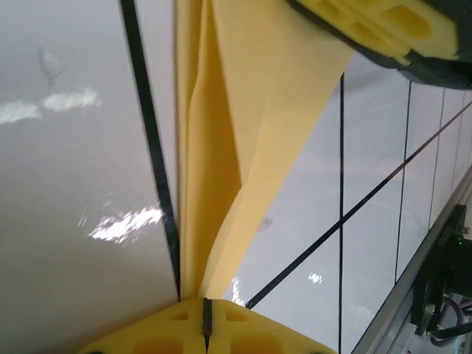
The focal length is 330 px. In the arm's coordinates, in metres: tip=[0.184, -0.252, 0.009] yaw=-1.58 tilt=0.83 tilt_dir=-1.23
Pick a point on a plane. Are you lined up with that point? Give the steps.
Plane: pixel (229, 119)
Where the gripper would land, going straight down: (198, 311)
Gap right in the picture: about 0.011 m
Gap up in the picture: about 0.054 m
Picture right, in the arm's axes = (cos(yaw), sin(yaw)) = (cos(-1.58), sin(-1.58)) = (-0.009, -1.000)
Picture up, in the arm's axes = (-sin(yaw), cos(yaw)) = (1.000, -0.009)
Move = gap right * picture right + gap up * picture up = 0.011 * (-0.009, -1.000) + 0.054 * (1.000, -0.009) = (0.054, -0.011) m
Target = tip + move = (0.184, -0.252) + (0.054, -0.011) = (0.238, -0.263) m
Length of the move = sqrt(0.054^2 + (-0.011)^2) = 0.055 m
Lined up (within 0.02 m)? 0.055 >= 0.02, so no
